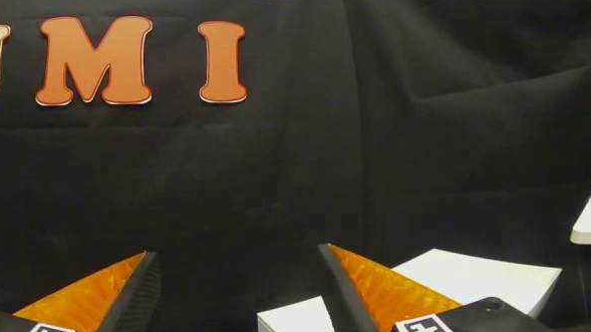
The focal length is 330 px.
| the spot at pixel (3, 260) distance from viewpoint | 789 mm |
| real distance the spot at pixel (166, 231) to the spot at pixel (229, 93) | 586 mm |
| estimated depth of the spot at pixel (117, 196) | 942 mm |
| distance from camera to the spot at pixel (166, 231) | 1036 mm |
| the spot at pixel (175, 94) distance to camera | 994 mm |
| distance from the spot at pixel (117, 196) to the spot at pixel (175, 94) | 428 mm |
